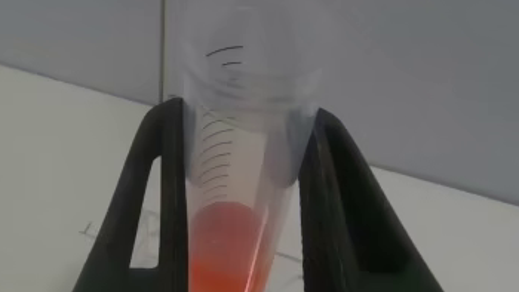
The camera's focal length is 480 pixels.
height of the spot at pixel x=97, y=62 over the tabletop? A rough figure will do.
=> It's 0.04 meters up.
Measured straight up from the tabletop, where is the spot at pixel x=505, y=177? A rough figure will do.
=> Its height is 0.02 meters.
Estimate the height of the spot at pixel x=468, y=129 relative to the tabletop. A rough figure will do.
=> It's 0.06 meters up.
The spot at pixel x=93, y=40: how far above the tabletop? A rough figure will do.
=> Its height is 0.06 meters.
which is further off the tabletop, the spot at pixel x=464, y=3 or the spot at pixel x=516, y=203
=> The spot at pixel x=464, y=3 is higher.
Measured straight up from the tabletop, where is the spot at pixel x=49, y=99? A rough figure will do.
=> It's 0.00 meters up.
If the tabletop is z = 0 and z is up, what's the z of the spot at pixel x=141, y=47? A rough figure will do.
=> Its height is 0.06 meters.
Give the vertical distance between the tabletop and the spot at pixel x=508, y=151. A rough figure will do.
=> It's 0.04 meters up.
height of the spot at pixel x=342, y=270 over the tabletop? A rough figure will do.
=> It's 0.21 meters up.
